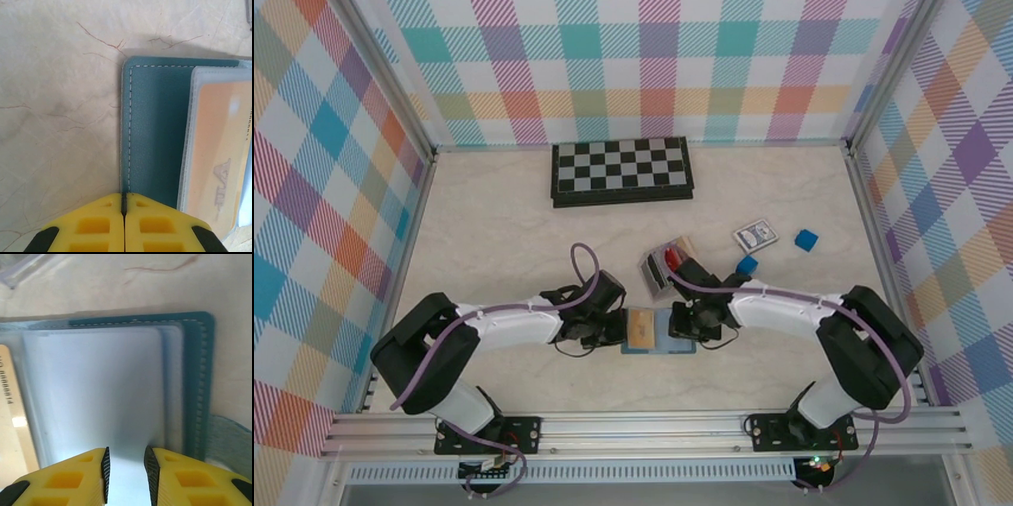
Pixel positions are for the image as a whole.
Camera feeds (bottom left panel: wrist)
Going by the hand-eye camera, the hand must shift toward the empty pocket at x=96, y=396 up.
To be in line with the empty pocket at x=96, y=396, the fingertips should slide 1.5 cm to the left.
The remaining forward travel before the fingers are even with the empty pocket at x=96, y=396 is 1.4 cm.
